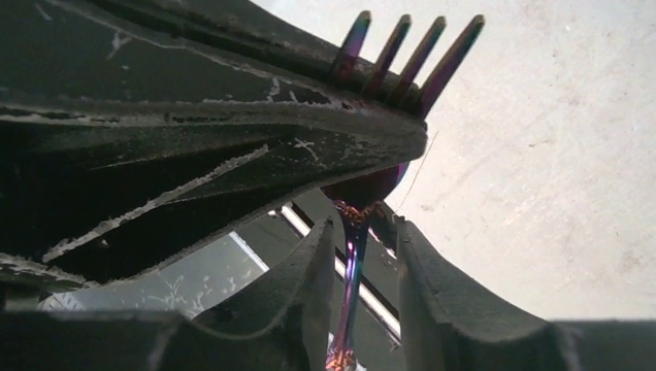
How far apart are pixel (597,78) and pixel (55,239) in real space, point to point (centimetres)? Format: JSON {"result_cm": 26.2}
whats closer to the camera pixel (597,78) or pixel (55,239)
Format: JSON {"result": "pixel (55,239)"}
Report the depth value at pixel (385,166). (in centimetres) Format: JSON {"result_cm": 10.7}
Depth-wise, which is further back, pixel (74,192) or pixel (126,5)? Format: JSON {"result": "pixel (74,192)"}
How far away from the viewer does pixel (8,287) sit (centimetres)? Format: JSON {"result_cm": 9.5}
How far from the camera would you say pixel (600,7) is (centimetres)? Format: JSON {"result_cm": 22.3}
